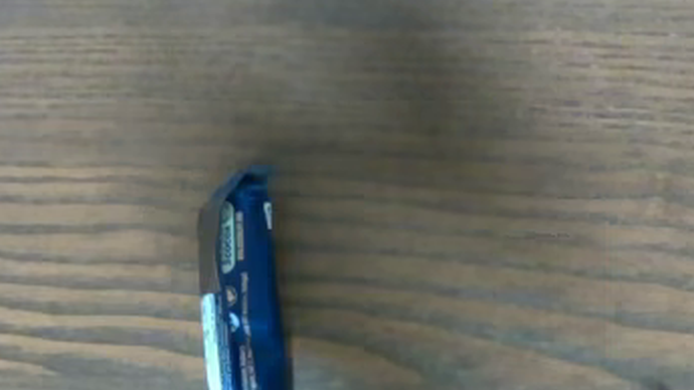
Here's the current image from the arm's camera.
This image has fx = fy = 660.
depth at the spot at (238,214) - 225 millimeters
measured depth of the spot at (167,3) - 282 millimeters
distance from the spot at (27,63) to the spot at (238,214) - 127 millimeters
